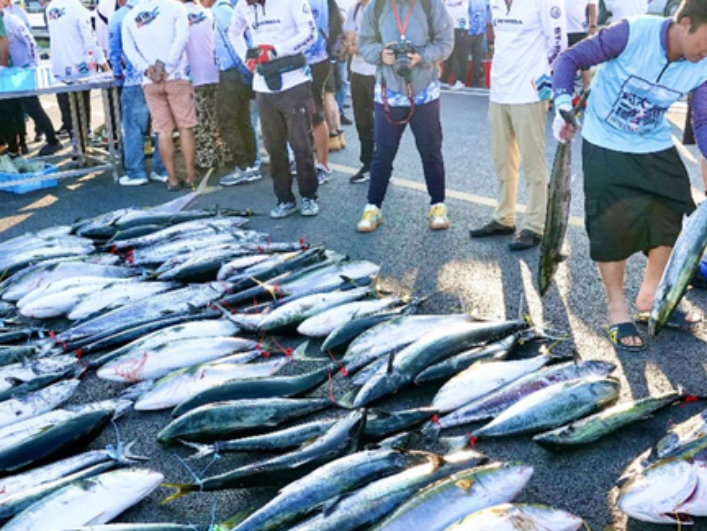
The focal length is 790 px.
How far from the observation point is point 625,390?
423 cm

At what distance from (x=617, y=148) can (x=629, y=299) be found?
138cm

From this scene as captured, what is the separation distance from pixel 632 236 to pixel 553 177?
562 millimetres

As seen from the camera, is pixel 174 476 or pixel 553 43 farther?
pixel 553 43

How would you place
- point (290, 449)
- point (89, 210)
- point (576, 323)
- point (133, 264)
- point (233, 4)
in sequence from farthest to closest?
point (233, 4), point (89, 210), point (133, 264), point (576, 323), point (290, 449)

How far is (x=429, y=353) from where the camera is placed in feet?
14.2

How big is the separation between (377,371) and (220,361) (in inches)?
36.0

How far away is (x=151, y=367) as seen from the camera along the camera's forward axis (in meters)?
4.61

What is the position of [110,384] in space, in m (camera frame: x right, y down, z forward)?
(-1.41, 0.69, 4.66)

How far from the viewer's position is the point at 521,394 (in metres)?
4.00

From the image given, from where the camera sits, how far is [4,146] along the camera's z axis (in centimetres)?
1127

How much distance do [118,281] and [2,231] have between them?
2744 millimetres

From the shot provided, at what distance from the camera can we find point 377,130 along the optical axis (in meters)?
6.79

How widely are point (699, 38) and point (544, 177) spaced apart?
8.28 ft

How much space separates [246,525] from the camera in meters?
3.15

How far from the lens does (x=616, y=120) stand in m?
4.39

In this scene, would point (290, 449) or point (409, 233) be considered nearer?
point (290, 449)

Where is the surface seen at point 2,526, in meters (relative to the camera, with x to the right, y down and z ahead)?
(-1.44, 1.07, 3.30)

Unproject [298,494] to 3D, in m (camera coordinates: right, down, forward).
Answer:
(-0.22, 0.93, 3.27)

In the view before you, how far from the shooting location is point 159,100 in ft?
28.3

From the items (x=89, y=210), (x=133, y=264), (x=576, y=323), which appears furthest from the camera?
(x=89, y=210)

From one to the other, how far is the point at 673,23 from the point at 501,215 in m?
2.79

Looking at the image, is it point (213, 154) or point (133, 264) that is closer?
point (133, 264)
